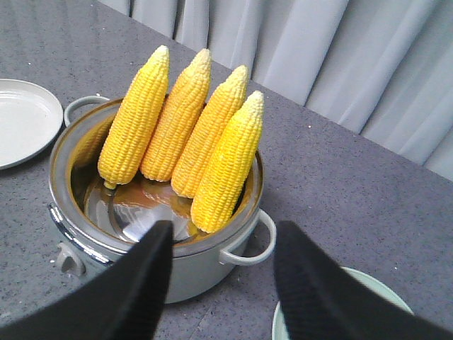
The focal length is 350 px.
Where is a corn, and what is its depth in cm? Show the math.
Position in the image: (219, 189)
Endpoints: (202, 230), (259, 91)
Apparent size = √((259 - 202)² + (230 - 91)²) = 150 px
Actual size ≈ 17.8 cm
Distance = focal length · actual size / apparent size = 350 · 17.8 / 150 = 41.5 cm
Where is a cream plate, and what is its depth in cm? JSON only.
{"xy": [30, 110], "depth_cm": 57.9}
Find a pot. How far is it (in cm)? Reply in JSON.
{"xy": [205, 256], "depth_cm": 34.3}
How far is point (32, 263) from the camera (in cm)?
42.9
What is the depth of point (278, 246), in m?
0.11
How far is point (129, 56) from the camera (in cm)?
74.6
